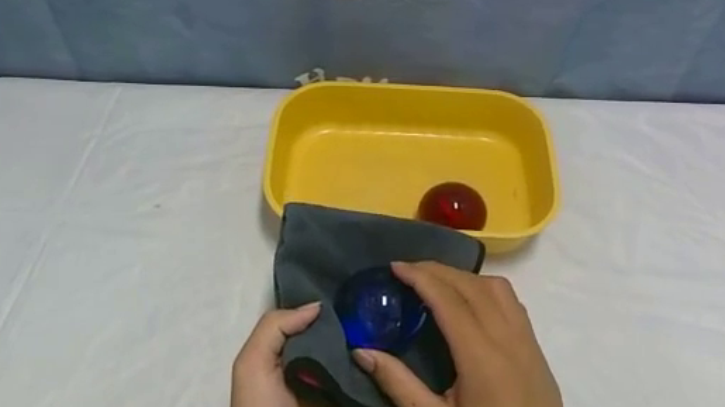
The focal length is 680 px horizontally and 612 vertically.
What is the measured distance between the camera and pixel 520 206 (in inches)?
24.83

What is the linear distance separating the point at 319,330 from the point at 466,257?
0.408 ft

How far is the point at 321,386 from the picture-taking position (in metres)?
0.406

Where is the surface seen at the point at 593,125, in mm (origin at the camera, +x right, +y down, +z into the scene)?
(240, -89, 693)

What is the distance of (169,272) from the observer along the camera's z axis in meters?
0.589

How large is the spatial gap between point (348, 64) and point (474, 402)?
392 mm

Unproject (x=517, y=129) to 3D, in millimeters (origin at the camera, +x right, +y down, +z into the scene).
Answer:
(148, -77, 641)

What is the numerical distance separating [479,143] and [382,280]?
241 millimetres

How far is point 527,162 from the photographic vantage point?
0.646 metres

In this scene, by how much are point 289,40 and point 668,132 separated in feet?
1.313

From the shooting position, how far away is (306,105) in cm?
60.3

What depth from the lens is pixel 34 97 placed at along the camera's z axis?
67.2 cm

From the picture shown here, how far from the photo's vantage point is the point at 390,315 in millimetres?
441

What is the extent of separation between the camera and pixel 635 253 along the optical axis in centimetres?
61.3

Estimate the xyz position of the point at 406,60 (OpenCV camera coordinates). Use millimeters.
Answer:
(44, -158, 662)

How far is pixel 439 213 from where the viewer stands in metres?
0.576
